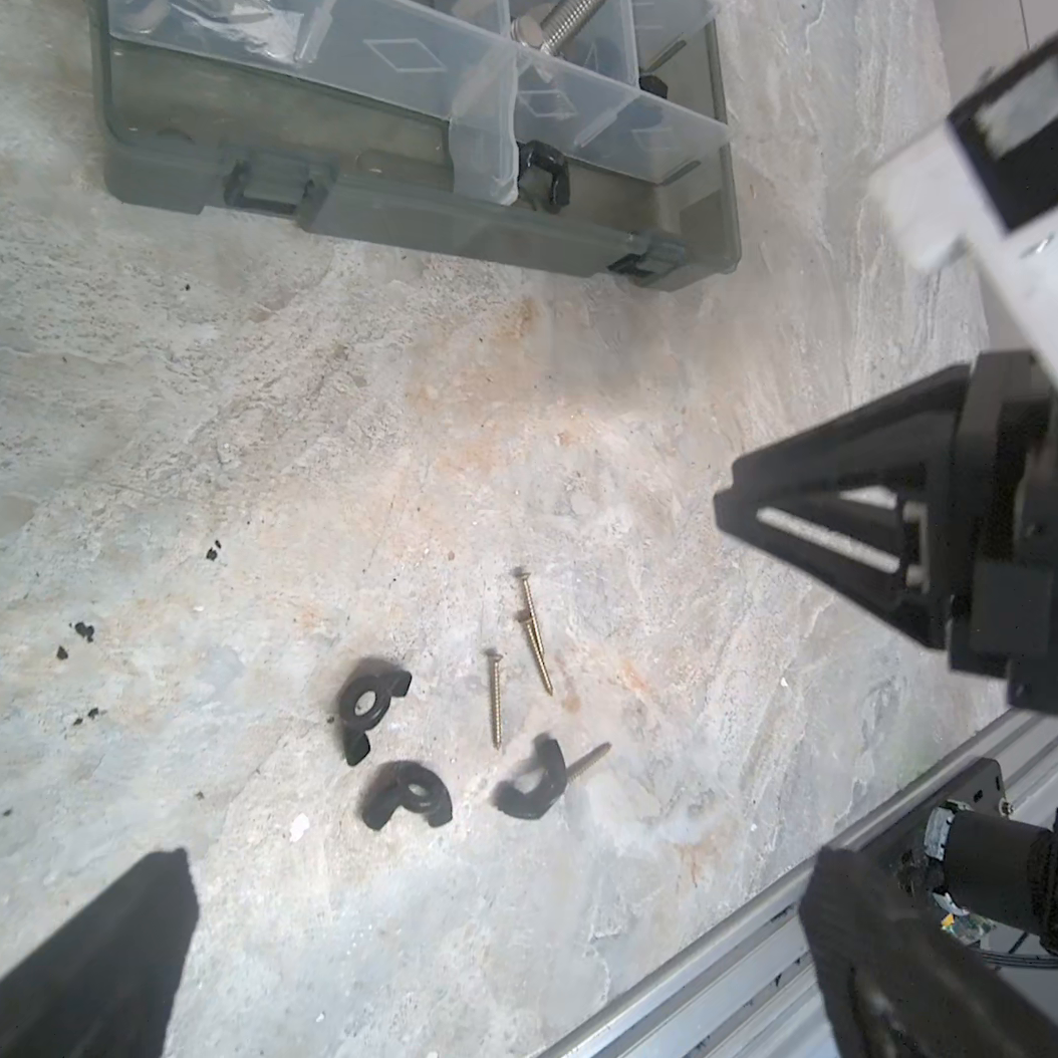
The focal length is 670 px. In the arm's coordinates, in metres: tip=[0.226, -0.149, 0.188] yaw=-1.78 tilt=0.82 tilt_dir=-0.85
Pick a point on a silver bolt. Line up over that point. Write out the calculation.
Silver bolt: at (565, 13)
Spot straight below the gripper: (217, 726)
Error right in the image ≈ 0.134 m
Error up in the image ≈ 0.310 m
Image right, in the arm's axes = (cos(yaw), sin(yaw)) = (cos(-1.78), sin(-1.78)) = (-0.208, -0.978)
Image up, in the arm's axes = (-sin(yaw), cos(yaw)) = (0.978, -0.208)
Move = error right × image right + error up × image up = 0.134 × (-0.208, -0.978) + 0.310 × (0.978, -0.208) = (0.275, -0.196) m
Target = tip + move = (0.226, -0.149) + (0.275, -0.196) = (0.501, -0.345) m
Length of the move = √(0.275² + (-0.196)²) = 0.338 m
Lined up before the move (within 0.02 m)? 0.338 ≥ 0.02, so no
